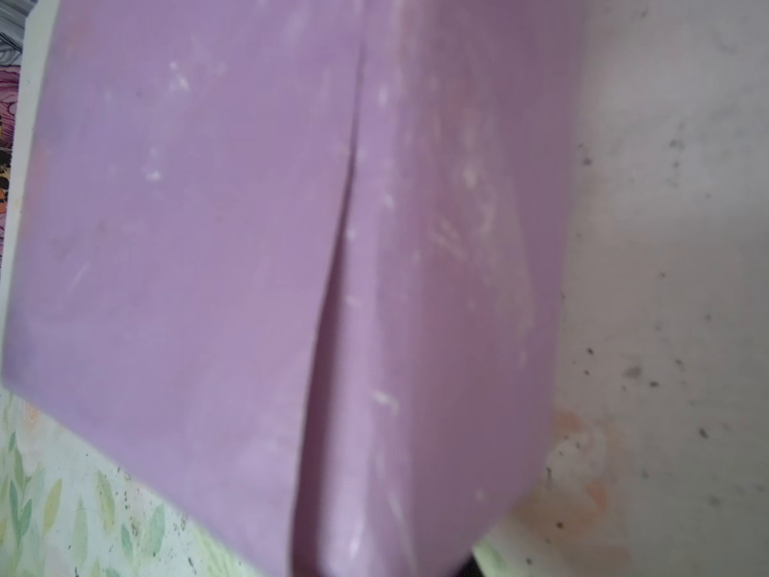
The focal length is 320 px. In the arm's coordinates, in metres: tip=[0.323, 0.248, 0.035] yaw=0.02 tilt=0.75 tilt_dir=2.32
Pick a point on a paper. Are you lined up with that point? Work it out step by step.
Paper: at (237, 250)
Where the gripper would land if lowered straight down: (422, 462)
Gap right in the image ≈ 0.008 m (measured in the arm's xy plane; from this camera angle, the point appears left of the landing spot)
Gap up in the image ≈ 0.054 m
Image right, in the arm's axes = (cos(yaw), sin(yaw)) = (cos(0.02), sin(0.02)) = (1.000, 0.020)
Image up, in the arm's axes = (-sin(yaw), cos(yaw)) = (-0.020, 1.000)
Move = gap right × image right + gap up × image up = 0.008 × (1.000, 0.020) + 0.054 × (-0.020, 1.000) = (0.007, 0.054) m
New position = tip + move = (0.323, 0.248) + (0.007, 0.054) = (0.330, 0.302) m
Length of the move = √(0.007² + 0.054²) = 0.054 m
Lined up (within 0.02 m)? 0.054 ≥ 0.02, so no
